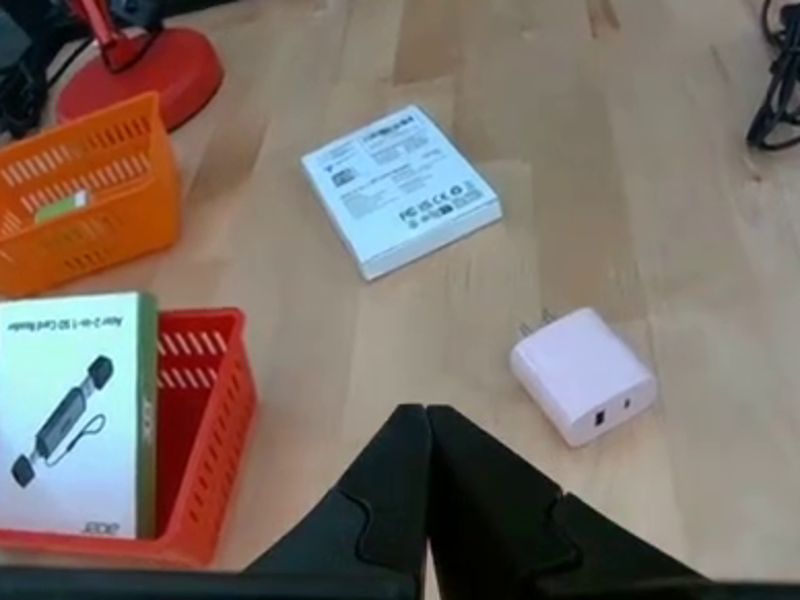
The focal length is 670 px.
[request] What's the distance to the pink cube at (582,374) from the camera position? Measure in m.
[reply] 0.275
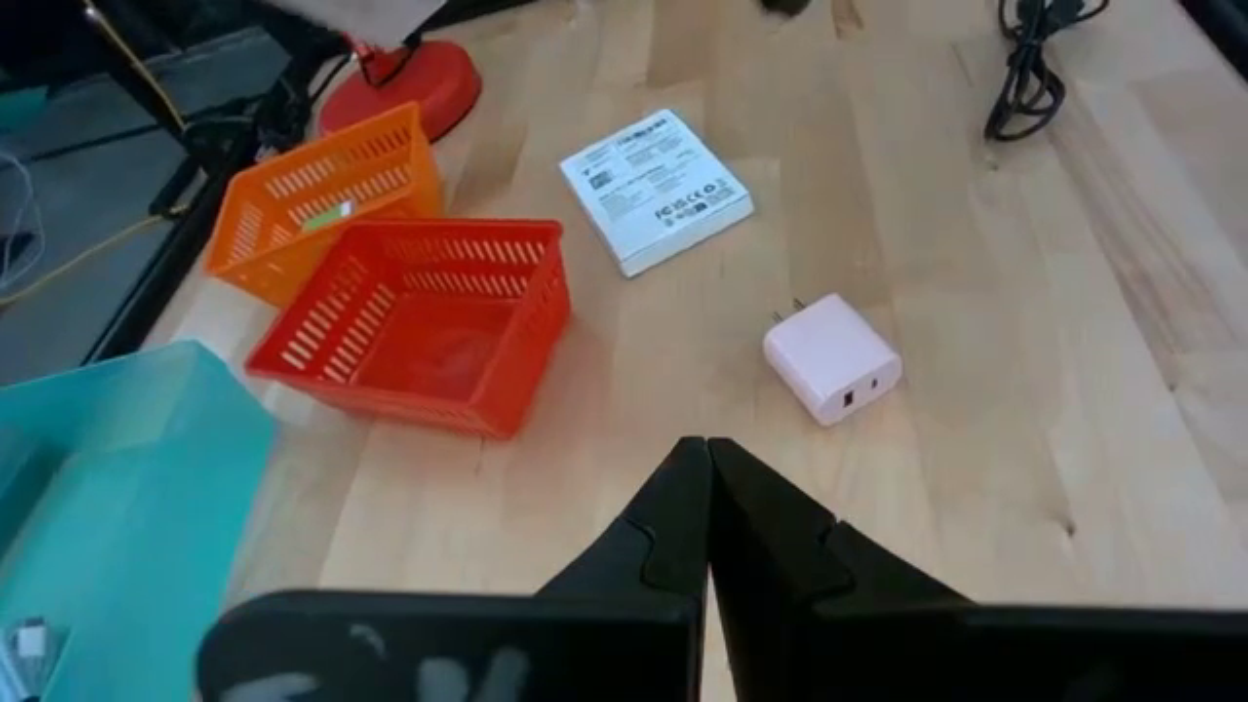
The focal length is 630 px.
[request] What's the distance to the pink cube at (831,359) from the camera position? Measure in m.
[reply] 0.274
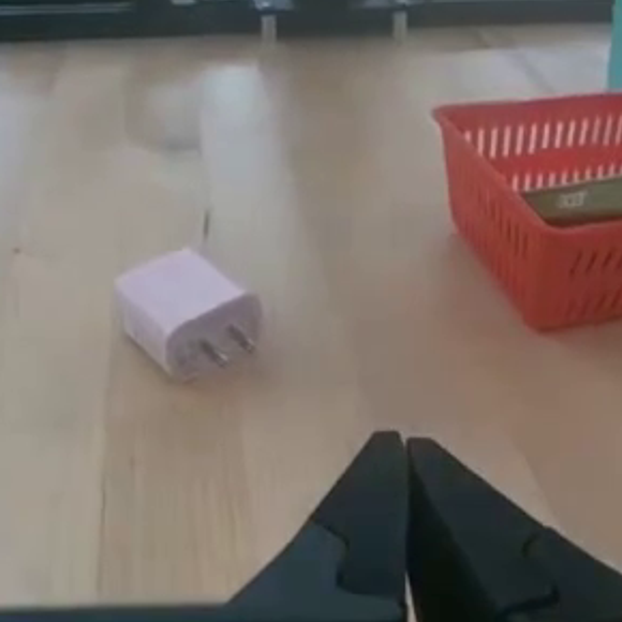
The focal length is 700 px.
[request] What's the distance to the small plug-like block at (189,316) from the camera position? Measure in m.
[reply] 0.246
